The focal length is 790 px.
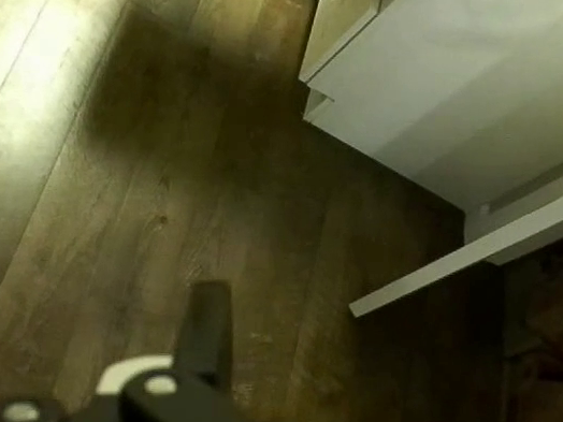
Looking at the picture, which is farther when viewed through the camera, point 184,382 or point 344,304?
point 344,304

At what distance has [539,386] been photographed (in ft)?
6.05

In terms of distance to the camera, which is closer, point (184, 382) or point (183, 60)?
point (184, 382)

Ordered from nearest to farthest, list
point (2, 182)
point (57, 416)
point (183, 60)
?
1. point (57, 416)
2. point (2, 182)
3. point (183, 60)

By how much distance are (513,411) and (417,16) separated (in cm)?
96.6

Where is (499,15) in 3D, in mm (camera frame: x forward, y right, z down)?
(1551, 427, -383)

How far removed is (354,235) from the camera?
189.4 centimetres

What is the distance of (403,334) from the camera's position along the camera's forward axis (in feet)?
6.05

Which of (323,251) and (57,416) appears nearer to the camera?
(57,416)

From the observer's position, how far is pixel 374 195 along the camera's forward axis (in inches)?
78.23

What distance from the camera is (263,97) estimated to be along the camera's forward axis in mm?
1943

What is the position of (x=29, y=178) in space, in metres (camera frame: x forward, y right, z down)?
(1.552, -0.489, -0.062)

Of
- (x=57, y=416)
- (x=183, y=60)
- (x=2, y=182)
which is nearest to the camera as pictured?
(x=57, y=416)

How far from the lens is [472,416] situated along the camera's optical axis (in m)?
1.85

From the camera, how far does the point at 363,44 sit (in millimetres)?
1705

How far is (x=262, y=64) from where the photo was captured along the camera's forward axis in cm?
198.3

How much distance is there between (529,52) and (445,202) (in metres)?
0.58

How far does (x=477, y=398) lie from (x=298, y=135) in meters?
0.77

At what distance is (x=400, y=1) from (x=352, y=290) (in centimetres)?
65.3

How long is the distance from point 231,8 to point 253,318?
823 millimetres

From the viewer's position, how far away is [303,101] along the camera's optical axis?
200.2cm

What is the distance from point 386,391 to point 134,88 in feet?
2.88

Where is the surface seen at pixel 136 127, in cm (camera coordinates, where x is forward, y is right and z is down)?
(172.2, -31.2, -18.1)
